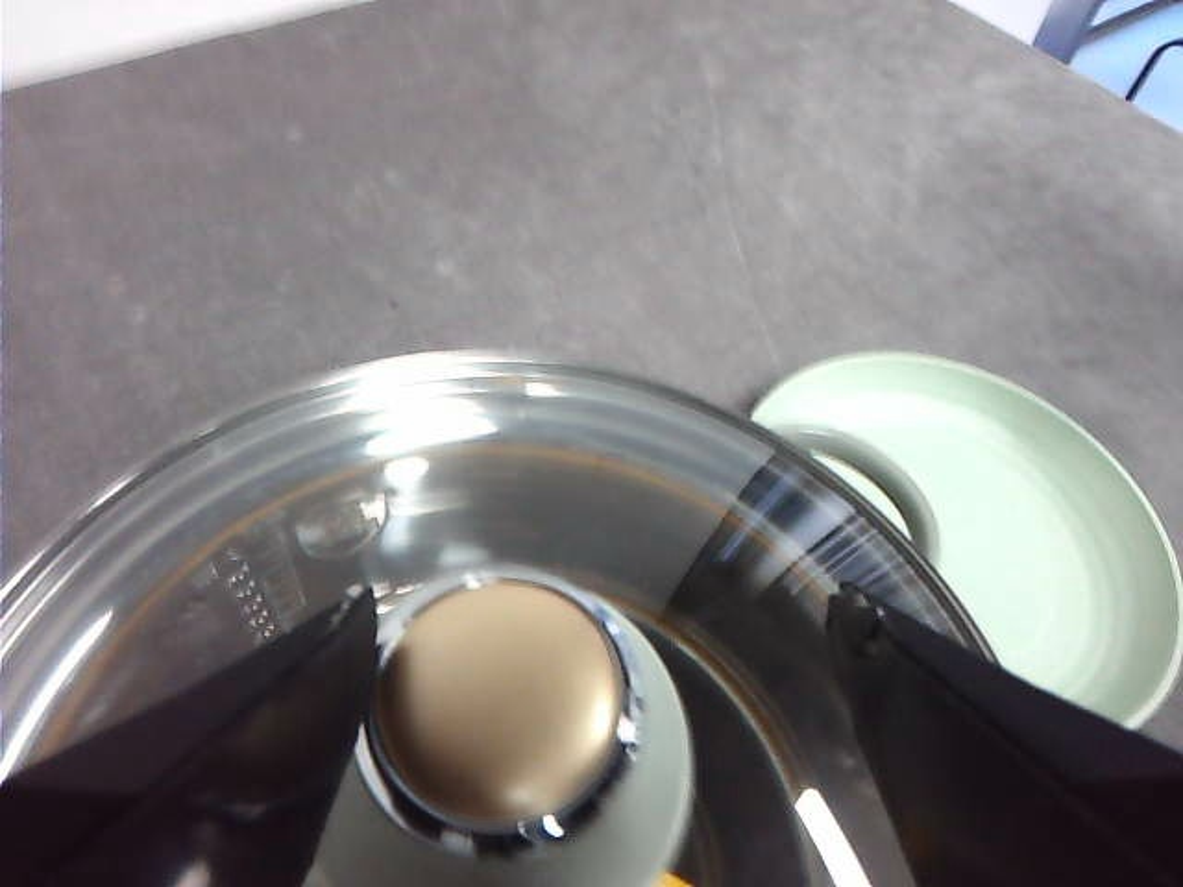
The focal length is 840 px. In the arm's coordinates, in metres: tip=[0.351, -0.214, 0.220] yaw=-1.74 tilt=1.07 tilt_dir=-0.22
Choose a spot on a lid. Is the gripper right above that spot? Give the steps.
Lid: at (647, 553)
Spot straight below the gripper: (601, 634)
Error right in the picture ≈ 0.020 m
Error up in the picture ≈ 0.070 m
Picture right, in the arm's axes = (cos(yaw), sin(yaw)) = (cos(-1.74), sin(-1.74)) = (-0.168, -0.986)
Picture up, in the arm's axes = (-sin(yaw), cos(yaw)) = (0.986, -0.168)
Move = error right * picture right + error up * picture up = 0.020 * (-0.168, -0.986) + 0.070 * (0.986, -0.168) = (0.066, -0.031) m
New position = tip + move = (0.351, -0.214) + (0.066, -0.031) = (0.417, -0.245) m
Length of the move = sqrt(0.066^2 + (-0.031)^2) = 0.073 m
Lined up (within 0.02 m)? 0.073 >= 0.02, so no
